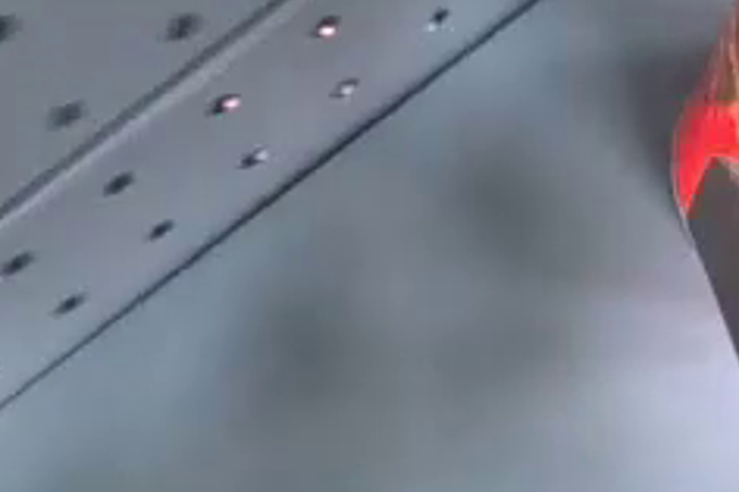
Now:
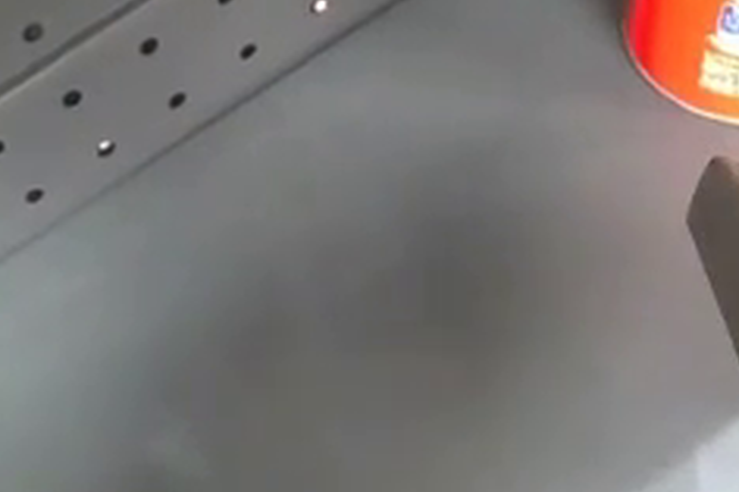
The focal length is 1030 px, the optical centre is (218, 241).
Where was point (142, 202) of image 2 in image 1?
[56, 422]
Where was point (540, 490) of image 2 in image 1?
out of view
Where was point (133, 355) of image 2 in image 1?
out of view
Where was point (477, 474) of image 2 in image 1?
out of view
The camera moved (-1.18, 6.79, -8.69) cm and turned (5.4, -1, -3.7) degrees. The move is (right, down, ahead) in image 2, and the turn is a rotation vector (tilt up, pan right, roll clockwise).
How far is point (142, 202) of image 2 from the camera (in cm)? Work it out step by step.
Same point in image 1: (56, 422)
Lens distortion: small
Corrected for the turn = (56, 422) rotated by (-5.4, 1, 3.7) degrees = (56, 513)
Parallax in y = 513 − 202 = 311 px
Pixels from centre = 513 − 241 = 272 px
Depth = (focal length × move down − pixels from centre × move ahead) ÷ parallax = (1030 × 6.79 − 272 × (-8.69)) ÷ 311 = (6993.7 − (-2363.68)) ÷ 311 = 9357.38 ÷ 311 = 30.1 cm
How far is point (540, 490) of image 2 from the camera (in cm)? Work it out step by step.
Same point in image 1: out of view, so can't triangulate
Estimated depth ≈ 23.4 cm
